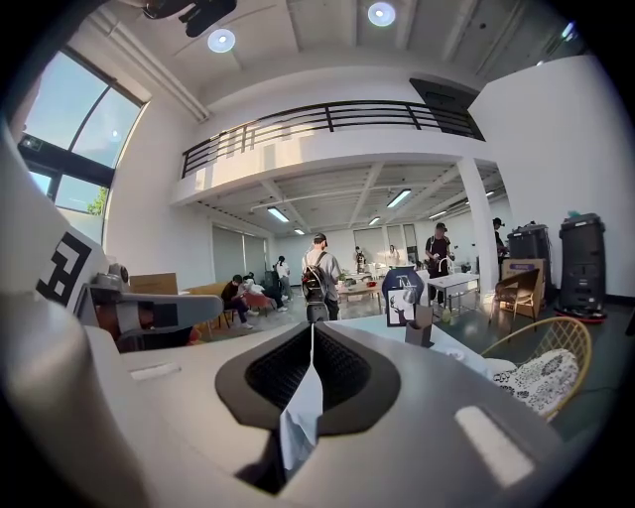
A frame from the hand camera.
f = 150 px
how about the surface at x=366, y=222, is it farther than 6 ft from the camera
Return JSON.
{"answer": true}
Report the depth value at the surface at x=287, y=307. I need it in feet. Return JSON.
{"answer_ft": 13.3}
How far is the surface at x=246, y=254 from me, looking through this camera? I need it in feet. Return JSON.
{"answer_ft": 15.6}
